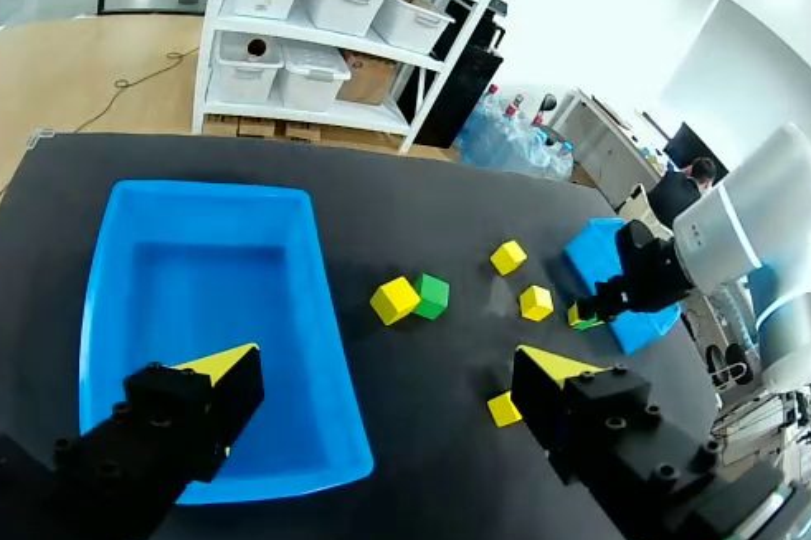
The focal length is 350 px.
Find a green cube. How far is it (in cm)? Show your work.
Position in the image: (433, 291)
Edge pixels: (431, 276), (431, 319)
Apparent size = 319 − 276 = 43 px
Actual size ≈ 4.3 cm
Distance from the camera = focal length × actual size / apparent size = 350 × 4.3 / 43 = 35.0 cm
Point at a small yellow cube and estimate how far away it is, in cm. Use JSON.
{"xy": [537, 303], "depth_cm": 38.2}
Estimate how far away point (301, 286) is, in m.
0.274
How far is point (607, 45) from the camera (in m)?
2.178
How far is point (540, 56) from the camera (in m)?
2.185
